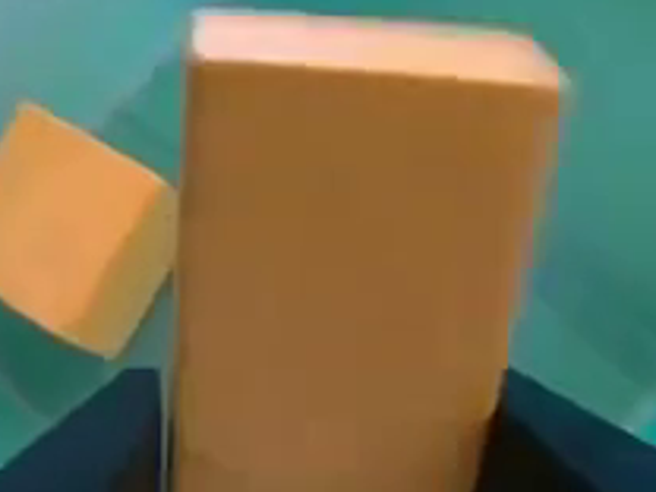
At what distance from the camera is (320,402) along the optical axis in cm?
9.4

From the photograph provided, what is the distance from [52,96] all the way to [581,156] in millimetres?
103

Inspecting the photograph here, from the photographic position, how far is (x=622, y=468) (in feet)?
0.270

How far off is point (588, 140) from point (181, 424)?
0.119 metres

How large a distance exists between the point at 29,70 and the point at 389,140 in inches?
5.52

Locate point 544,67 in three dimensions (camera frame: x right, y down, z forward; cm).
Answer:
(1.8, -1.5, 8.8)

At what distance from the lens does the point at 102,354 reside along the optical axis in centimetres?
17.3

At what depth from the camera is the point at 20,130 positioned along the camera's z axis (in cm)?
17.3

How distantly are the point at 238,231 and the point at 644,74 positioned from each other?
0.415 feet

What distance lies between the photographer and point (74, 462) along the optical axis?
0.081 metres

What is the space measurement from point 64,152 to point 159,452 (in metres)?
0.089

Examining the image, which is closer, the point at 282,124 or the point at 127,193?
the point at 282,124

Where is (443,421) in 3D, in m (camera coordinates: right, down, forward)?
(0.010, 0.016, 0.095)

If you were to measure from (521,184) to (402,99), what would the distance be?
1.3cm

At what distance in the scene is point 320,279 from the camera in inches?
3.50

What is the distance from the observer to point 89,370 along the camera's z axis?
19.1 cm

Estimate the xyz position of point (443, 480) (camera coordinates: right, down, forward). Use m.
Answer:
(0.010, 0.022, 0.097)

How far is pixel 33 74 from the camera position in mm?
204

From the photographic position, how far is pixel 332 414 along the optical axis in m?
0.094
